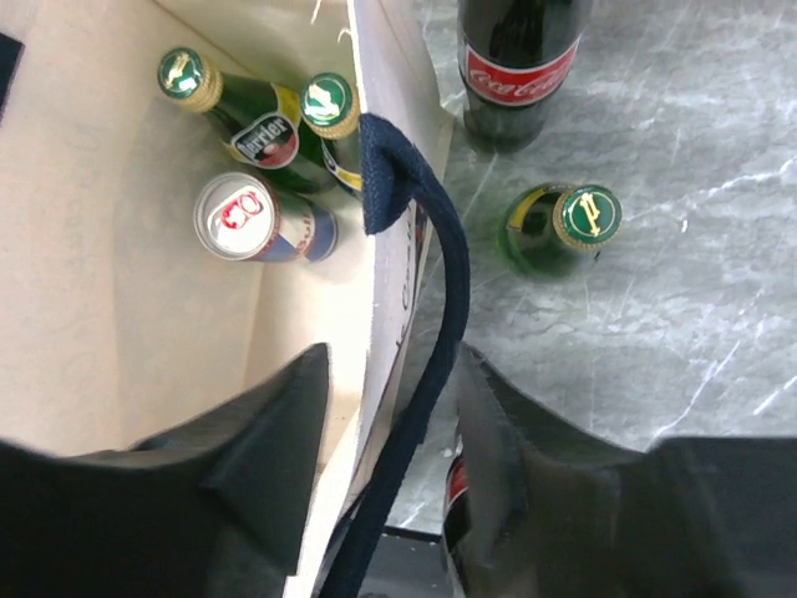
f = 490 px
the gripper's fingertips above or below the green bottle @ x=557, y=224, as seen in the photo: Below.
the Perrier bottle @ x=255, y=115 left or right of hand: Left.
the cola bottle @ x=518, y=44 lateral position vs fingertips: Right by 2.1 inches.
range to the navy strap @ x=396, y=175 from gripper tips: 2.2 inches.
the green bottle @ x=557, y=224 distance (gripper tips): 4.5 inches.
